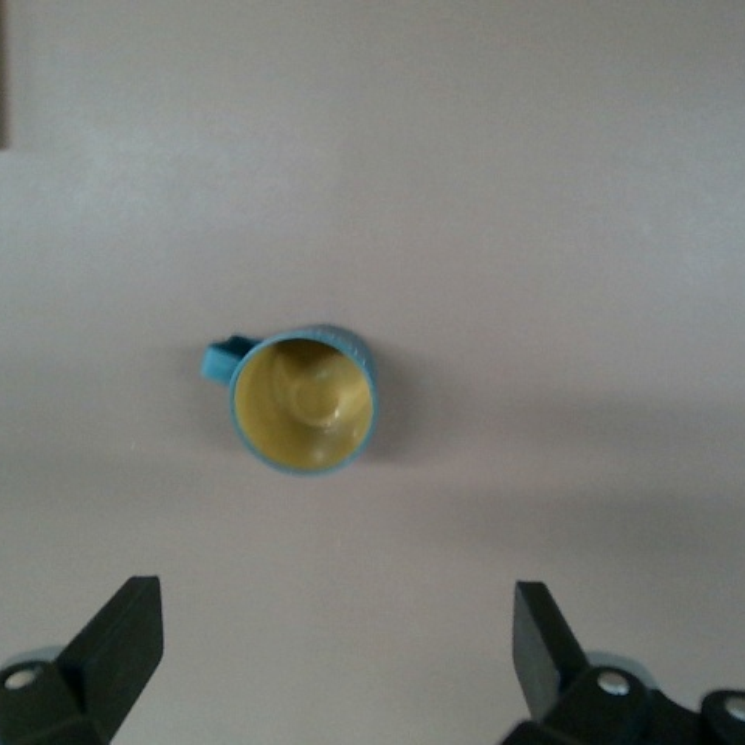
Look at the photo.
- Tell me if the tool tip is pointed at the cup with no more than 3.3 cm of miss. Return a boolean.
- False
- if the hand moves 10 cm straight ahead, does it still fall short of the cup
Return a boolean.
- True
